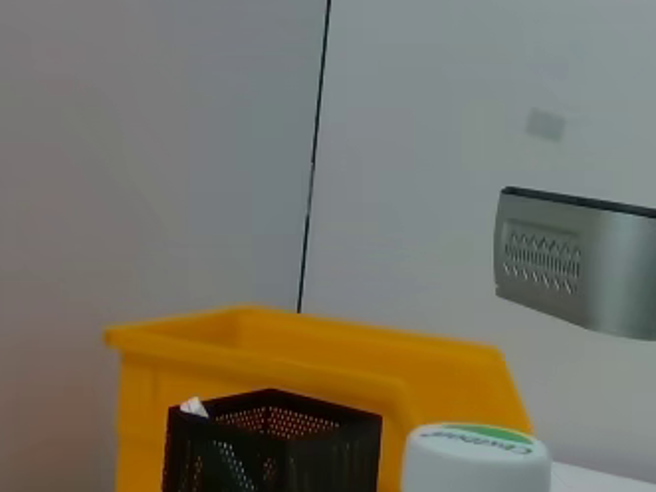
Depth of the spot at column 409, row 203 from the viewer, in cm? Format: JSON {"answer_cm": 97.4}
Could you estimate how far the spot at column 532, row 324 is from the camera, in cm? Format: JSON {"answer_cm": 94.0}
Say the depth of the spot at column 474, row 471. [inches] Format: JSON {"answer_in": 9.6}
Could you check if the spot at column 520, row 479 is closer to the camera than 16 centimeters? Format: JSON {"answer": false}
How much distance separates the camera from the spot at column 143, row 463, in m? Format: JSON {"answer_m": 0.672}
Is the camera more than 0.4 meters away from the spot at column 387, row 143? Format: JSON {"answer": true}
